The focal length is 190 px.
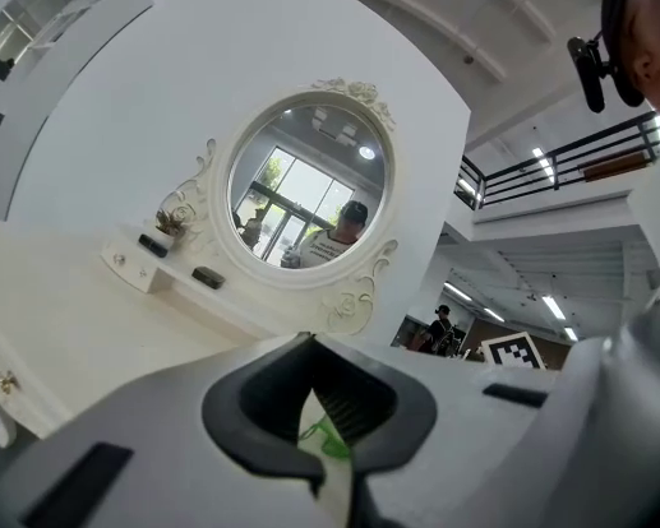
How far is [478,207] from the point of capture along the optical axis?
9.020 feet

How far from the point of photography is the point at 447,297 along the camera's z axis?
4.434 m

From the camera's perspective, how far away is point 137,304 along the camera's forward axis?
273mm

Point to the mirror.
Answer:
(307, 193)

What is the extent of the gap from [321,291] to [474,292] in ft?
17.841

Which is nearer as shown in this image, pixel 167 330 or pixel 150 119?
pixel 167 330

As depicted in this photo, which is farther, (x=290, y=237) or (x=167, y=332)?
(x=290, y=237)

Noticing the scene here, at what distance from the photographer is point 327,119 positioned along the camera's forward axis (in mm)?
520

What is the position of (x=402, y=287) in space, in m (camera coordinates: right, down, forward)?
(0.236, 0.079, 0.614)

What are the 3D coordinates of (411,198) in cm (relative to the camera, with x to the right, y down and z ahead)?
(27.2, -21.1, 59.0)

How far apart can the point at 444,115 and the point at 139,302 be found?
118.9 centimetres

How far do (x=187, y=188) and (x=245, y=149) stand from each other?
0.201 metres

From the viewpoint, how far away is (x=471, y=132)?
343.5 cm

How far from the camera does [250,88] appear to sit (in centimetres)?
41.9

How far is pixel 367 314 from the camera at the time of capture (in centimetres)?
54.5

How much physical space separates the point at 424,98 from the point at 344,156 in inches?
19.14

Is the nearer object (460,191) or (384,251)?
(384,251)

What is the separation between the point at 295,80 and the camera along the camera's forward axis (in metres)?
0.445
